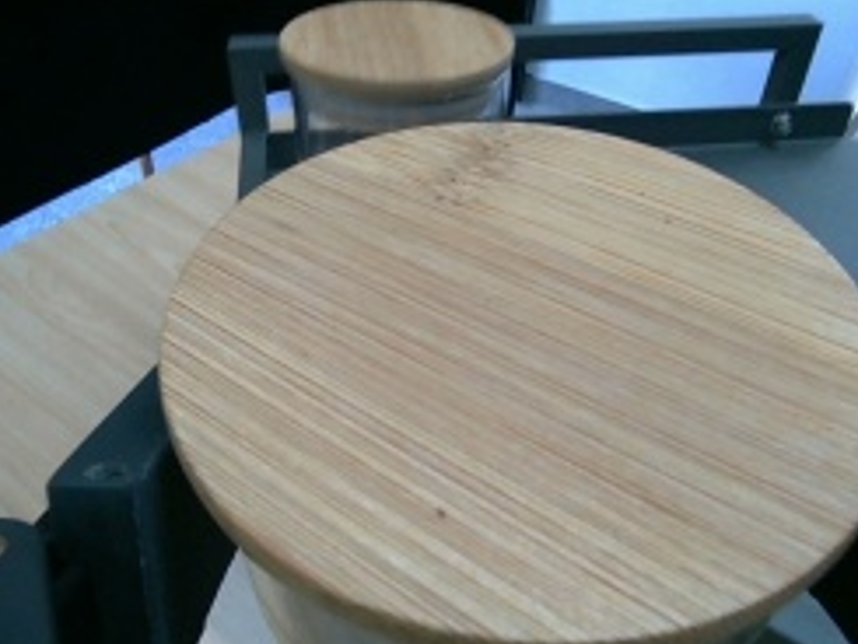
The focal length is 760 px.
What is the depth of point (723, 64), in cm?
164.2
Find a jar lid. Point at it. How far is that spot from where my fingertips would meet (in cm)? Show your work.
Where the fingertips would meet: pixel (492, 386), depth ≈ 11.2 cm
Jar lid: pixel (390, 50), depth ≈ 20.8 cm
Ahead = object depth − fingertip depth = 20.8 − 11.2 = 9.6 cm
Right of the fingertips ≈ -2.0 cm
Down from the fingertips ≈ -8.6 cm
Straight-line distance = √(ahead² + right² + down²) = √(9.6² + (-2.0)² + (-8.6)²) = 13.0 cm
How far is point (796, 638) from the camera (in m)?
0.15
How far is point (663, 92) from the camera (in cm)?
175.7
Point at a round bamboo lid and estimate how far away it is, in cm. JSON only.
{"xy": [530, 390], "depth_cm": 5.6}
